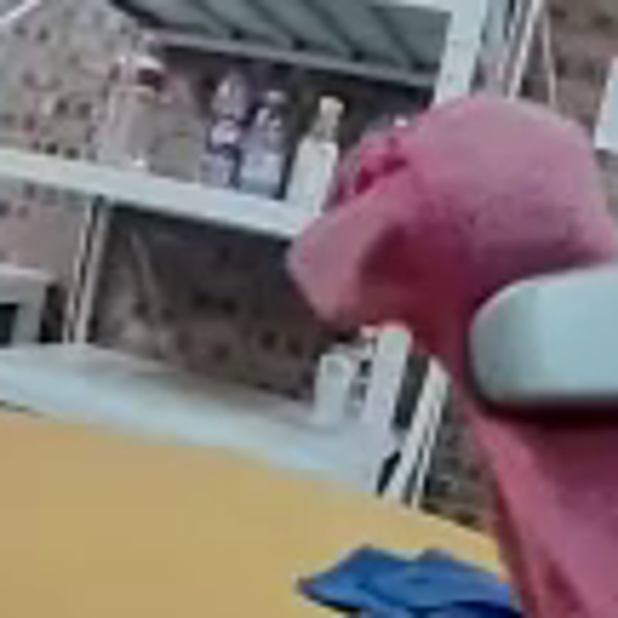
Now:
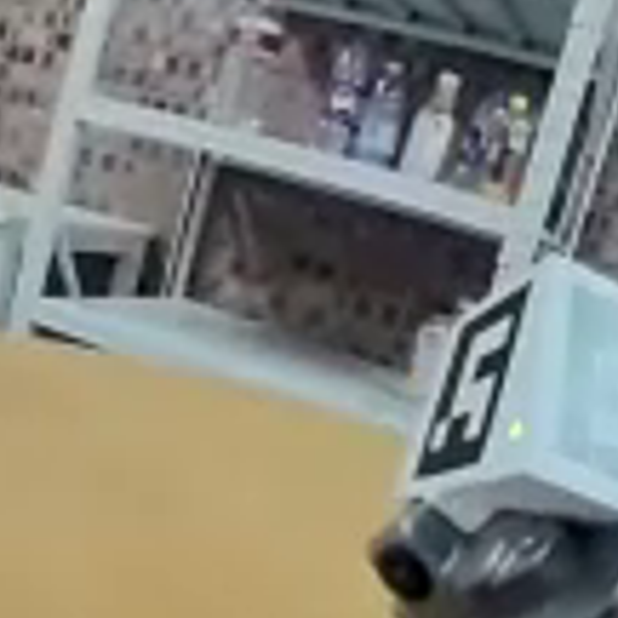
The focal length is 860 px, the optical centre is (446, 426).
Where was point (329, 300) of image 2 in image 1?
[233, 336]
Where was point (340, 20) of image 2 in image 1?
[225, 52]
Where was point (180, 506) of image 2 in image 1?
[14, 563]
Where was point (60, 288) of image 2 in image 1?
out of view
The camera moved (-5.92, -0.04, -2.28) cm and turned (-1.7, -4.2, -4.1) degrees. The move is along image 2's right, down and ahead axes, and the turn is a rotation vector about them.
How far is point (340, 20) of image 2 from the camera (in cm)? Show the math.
Match in image 1: (225, 52)
Lens distortion: too large to triangulate
Depth ≈ 201.8 cm
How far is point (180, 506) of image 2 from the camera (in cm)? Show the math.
Match in image 1: (14, 563)
Lens distortion: too large to triangulate
Depth ≈ 51.9 cm
